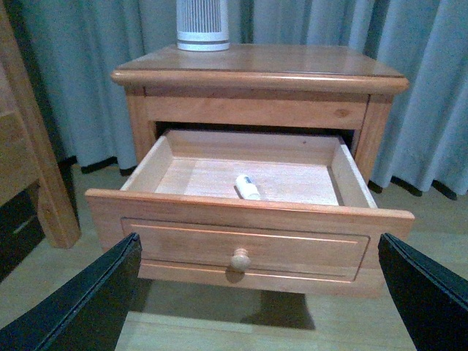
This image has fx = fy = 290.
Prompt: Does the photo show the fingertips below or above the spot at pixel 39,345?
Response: above

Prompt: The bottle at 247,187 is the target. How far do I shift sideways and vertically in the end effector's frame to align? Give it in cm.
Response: 1.1cm right, 16.5cm down

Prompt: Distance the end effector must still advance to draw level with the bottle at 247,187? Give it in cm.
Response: about 30.4cm

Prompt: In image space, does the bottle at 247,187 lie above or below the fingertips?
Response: above

